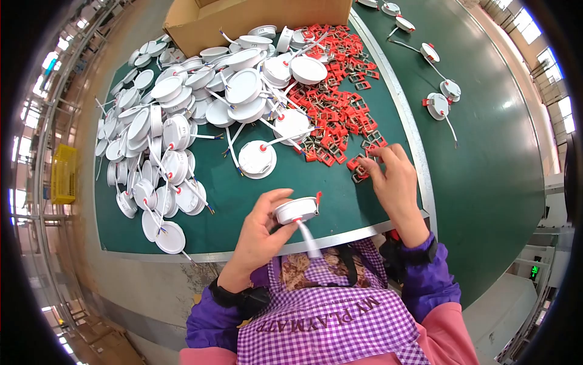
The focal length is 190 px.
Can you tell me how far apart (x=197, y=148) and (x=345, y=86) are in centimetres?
34.2

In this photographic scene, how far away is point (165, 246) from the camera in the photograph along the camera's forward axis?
0.291 m

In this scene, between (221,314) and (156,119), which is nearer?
(221,314)

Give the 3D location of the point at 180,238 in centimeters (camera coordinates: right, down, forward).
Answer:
(-22.4, 11.4, 30.0)

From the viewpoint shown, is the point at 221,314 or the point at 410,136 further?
the point at 410,136

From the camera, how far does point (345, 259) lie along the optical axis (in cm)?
34.9

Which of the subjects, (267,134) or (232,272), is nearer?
(232,272)

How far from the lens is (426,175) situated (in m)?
0.333

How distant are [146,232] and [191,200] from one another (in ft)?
0.500

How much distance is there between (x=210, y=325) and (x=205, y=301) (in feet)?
0.158

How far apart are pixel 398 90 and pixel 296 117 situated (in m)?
0.262

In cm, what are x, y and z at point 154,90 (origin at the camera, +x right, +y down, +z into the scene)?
(-28.5, -18.0, 26.4)

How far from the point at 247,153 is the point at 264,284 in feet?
0.849

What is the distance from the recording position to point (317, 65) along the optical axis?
326mm

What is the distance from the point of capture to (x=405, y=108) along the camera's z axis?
1.143ft

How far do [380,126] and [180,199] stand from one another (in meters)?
0.431

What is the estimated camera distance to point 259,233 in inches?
9.56

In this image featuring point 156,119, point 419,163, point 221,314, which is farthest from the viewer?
point 419,163

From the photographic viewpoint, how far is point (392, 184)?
0.241 metres

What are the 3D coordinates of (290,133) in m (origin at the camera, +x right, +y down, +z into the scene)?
(-0.009, -0.081, 0.320)

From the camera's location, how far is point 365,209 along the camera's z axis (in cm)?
32.7

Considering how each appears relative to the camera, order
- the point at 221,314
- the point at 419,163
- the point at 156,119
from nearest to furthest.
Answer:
1. the point at 221,314
2. the point at 156,119
3. the point at 419,163

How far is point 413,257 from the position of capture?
0.245 metres
